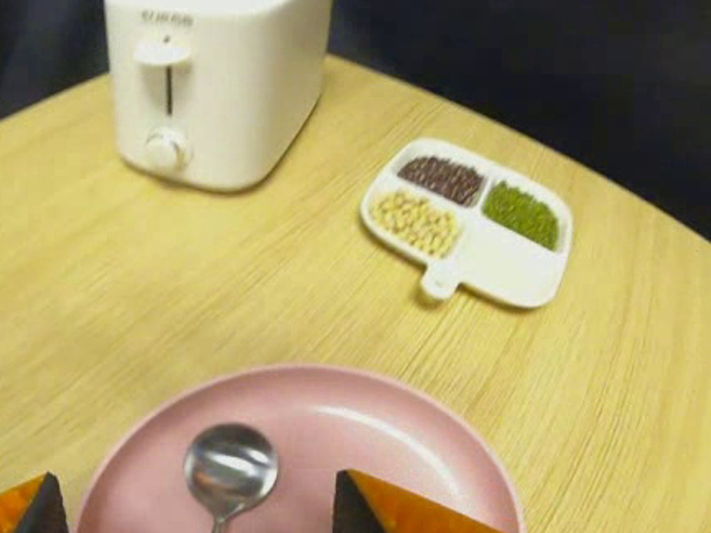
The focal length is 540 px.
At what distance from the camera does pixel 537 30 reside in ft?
1.846

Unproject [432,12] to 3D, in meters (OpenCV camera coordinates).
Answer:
(0.121, -0.369, 0.625)

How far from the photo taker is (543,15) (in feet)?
1.788

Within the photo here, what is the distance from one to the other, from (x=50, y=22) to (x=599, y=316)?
89.4 centimetres

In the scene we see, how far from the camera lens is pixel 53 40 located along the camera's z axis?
2.364 ft

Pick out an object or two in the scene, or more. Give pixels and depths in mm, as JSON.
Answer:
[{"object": "pink plate", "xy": [384, 443], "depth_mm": 263}, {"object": "white toaster", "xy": [211, 73], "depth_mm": 300}]

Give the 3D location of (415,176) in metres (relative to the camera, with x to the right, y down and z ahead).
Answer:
(0.053, -0.085, 0.447)

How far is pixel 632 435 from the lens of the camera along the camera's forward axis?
310 millimetres

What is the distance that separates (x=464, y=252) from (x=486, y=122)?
0.911ft

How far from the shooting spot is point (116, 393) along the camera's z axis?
0.256 m

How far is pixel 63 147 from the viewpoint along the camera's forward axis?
1.310ft

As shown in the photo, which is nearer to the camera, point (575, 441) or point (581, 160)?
point (575, 441)

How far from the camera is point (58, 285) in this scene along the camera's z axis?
298 mm

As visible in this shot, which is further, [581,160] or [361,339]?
[581,160]

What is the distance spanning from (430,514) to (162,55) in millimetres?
301

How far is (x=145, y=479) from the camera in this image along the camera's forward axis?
0.215 metres

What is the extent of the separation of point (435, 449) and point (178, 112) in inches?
10.98

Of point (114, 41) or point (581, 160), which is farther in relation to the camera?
point (581, 160)
